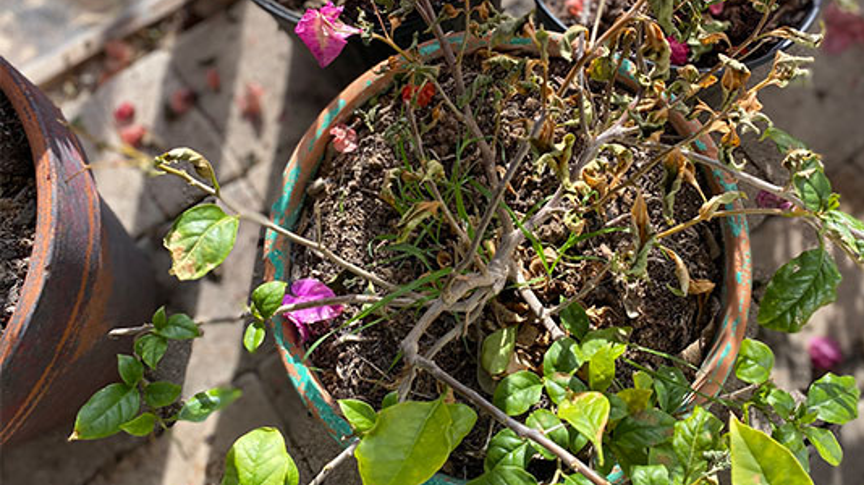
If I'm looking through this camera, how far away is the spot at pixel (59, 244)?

0.825 m

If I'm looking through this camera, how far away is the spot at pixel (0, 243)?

0.866 m

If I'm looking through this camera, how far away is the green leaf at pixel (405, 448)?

0.658 m

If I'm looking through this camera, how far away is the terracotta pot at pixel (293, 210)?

0.862 m

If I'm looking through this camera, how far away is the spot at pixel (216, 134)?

1.178 m

